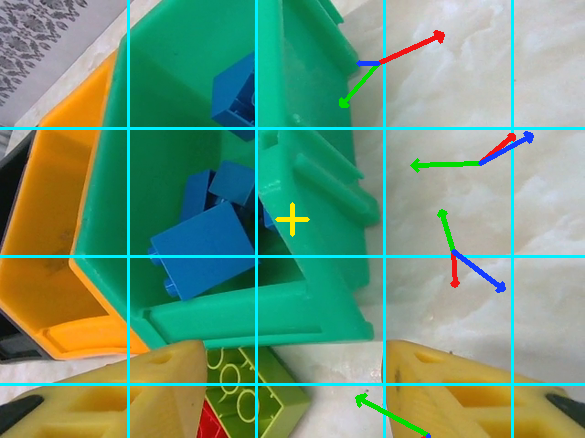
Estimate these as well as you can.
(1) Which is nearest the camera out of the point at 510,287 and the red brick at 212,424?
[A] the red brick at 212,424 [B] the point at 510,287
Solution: B
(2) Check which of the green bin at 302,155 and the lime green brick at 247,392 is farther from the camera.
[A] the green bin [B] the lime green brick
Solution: B
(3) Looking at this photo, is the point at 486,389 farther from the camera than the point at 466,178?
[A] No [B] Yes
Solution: A
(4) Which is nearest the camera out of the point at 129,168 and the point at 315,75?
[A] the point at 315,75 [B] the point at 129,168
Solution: A
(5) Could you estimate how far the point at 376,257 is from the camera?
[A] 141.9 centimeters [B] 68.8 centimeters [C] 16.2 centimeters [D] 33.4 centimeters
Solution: C
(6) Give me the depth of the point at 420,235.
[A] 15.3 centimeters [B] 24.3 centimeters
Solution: A
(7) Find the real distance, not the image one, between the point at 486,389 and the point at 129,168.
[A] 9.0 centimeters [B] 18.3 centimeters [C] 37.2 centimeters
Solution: B
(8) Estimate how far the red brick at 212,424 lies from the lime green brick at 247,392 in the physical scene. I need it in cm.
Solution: 2.5 centimeters
